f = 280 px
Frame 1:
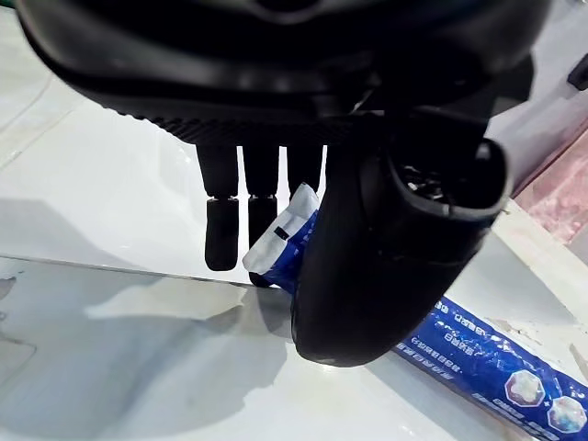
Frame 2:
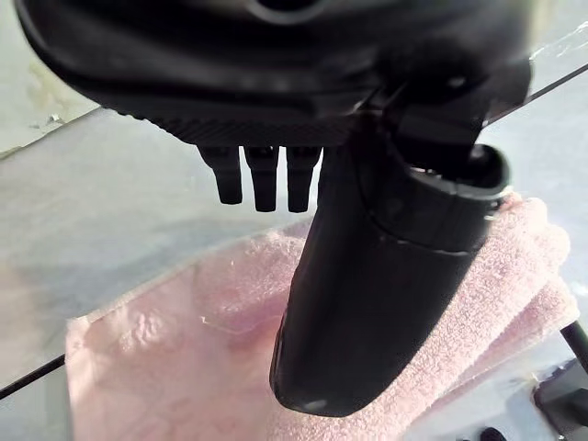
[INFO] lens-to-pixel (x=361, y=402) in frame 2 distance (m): 0.08
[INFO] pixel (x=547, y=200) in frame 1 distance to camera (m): 0.70
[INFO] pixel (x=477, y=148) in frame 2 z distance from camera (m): 0.05
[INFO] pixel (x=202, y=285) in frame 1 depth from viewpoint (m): 0.14
